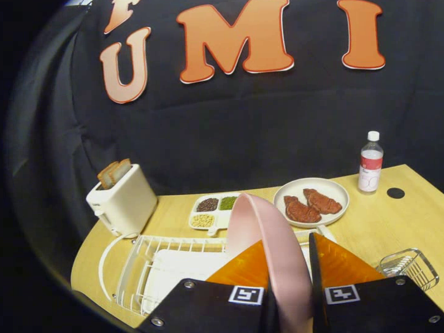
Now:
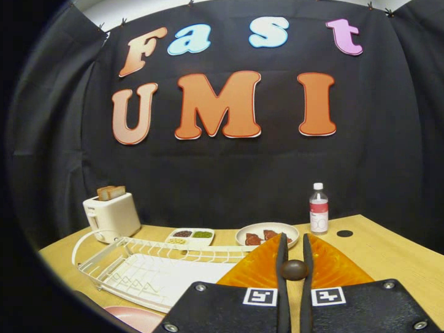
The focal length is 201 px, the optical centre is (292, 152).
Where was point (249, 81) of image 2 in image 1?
[274, 5]
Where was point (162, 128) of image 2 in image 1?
[162, 75]
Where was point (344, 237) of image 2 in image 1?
[396, 198]
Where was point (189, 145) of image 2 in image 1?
[201, 89]
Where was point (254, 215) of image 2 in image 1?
[292, 167]
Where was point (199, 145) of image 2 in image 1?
[213, 87]
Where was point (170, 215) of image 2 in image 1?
[190, 178]
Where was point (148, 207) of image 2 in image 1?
[162, 170]
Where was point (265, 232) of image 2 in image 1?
[306, 193]
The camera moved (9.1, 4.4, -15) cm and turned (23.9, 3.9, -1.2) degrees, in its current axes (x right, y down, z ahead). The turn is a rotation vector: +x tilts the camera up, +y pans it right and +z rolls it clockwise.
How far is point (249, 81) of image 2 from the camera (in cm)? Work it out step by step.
Match in image 1: (274, 5)
Lens distortion: too large to triangulate
Estimated depth ≈ 76.5 cm
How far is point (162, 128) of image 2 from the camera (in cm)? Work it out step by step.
Match in image 1: (162, 75)
Lens distortion: too large to triangulate
Estimated depth ≈ 70.5 cm
